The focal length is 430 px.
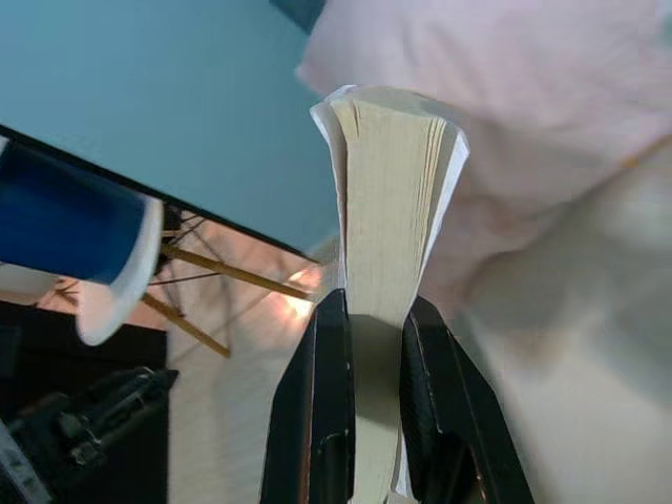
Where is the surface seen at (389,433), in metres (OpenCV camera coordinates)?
(0.012, 0.042, 0.095)

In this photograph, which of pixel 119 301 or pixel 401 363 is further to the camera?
pixel 119 301

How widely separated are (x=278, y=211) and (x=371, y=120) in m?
0.805

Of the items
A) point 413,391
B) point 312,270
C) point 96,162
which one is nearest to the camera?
point 413,391

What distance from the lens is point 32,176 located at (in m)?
0.881

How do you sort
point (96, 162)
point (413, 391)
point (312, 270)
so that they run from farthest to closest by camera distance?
point (312, 270), point (96, 162), point (413, 391)

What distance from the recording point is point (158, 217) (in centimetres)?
93.9

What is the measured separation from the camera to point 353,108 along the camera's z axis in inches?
3.43

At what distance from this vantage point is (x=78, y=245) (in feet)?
3.060

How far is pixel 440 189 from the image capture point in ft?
0.285

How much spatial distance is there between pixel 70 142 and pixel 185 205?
228mm

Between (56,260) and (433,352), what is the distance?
1071 mm

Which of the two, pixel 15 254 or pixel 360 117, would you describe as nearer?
pixel 360 117

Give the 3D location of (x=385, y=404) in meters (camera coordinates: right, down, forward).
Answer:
(0.011, 0.034, 0.092)

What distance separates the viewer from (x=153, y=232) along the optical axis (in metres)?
0.942

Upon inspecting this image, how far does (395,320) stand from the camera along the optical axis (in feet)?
0.293

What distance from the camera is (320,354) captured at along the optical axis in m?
0.076

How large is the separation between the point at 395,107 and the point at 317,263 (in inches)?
39.53

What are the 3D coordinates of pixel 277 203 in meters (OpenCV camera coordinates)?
(-0.118, -0.088, 0.864)

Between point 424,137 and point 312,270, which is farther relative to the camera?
point 312,270

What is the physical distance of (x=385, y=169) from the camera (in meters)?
0.087

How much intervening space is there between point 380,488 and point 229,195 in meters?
0.779

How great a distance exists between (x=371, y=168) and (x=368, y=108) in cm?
1.2
